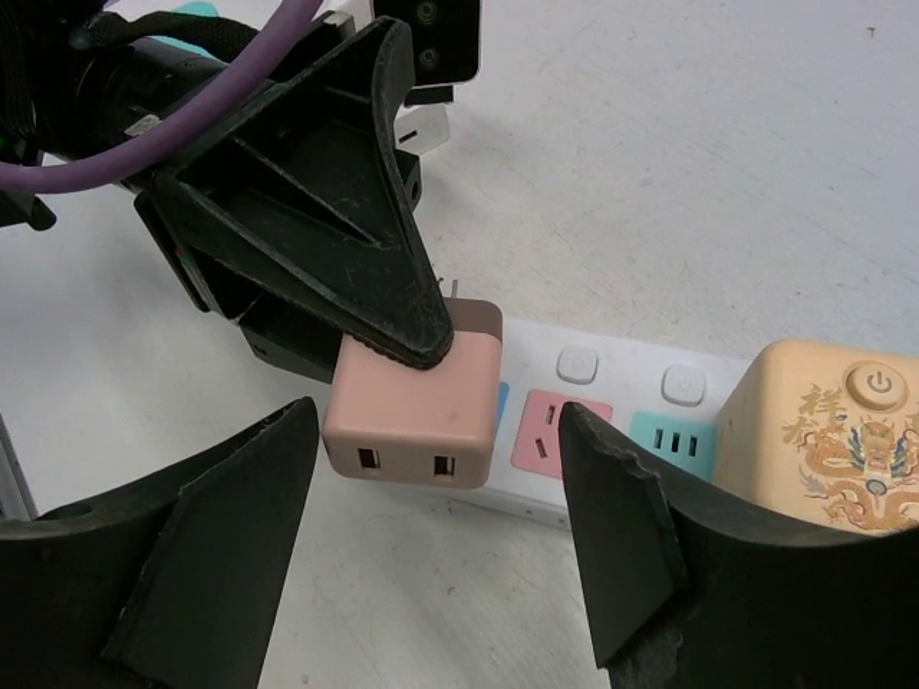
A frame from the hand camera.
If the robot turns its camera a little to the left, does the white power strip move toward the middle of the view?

No

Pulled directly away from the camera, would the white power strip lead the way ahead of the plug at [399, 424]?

Yes

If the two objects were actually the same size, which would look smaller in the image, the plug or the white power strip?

The white power strip

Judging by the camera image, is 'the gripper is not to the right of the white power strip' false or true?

True

